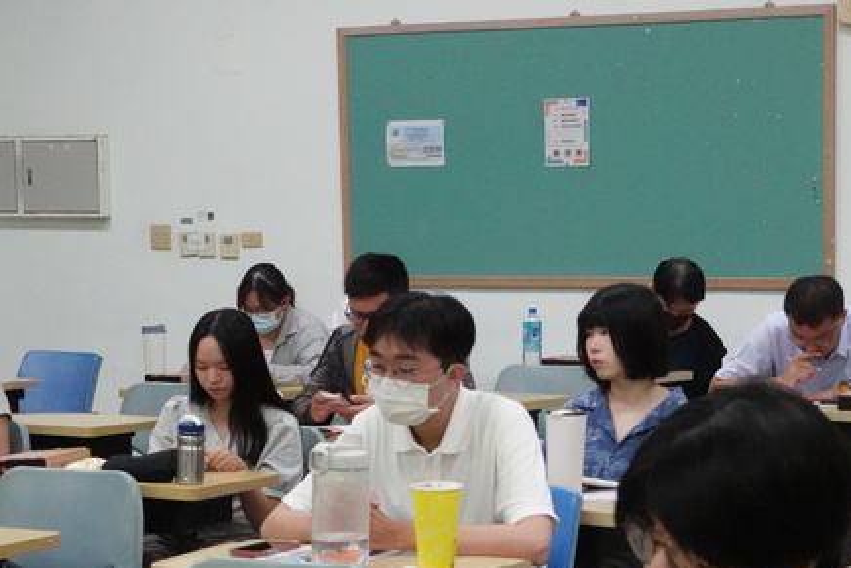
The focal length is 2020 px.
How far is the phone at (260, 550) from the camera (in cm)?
354.3
